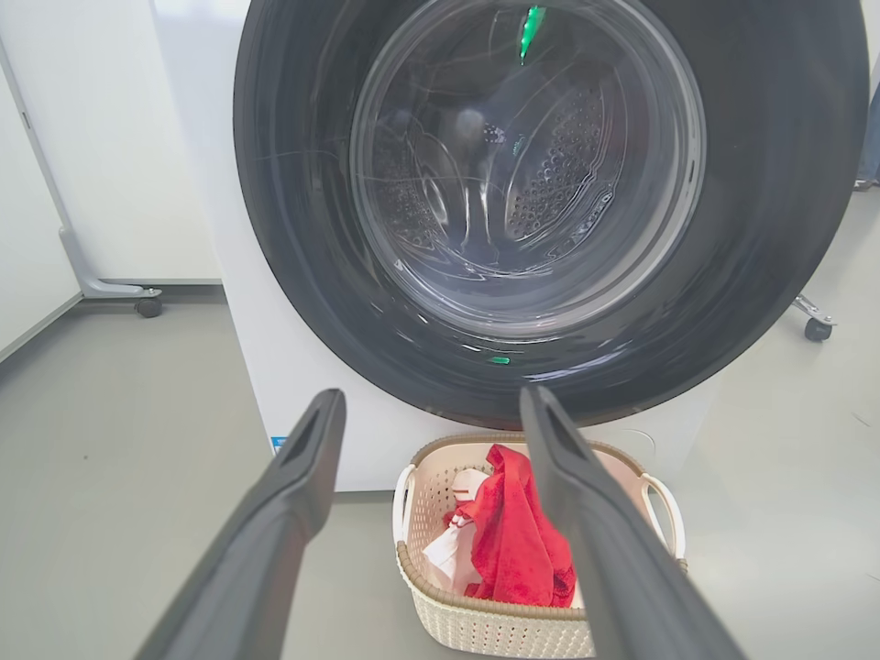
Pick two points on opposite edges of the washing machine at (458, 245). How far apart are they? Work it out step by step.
Physical size: about 49.7 cm
Opposite edges: (214, 245), (827, 245)
Size in pixels = 827 - 214 = 613 px
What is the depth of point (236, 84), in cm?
33.5
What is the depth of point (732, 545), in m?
0.545
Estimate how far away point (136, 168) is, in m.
0.904
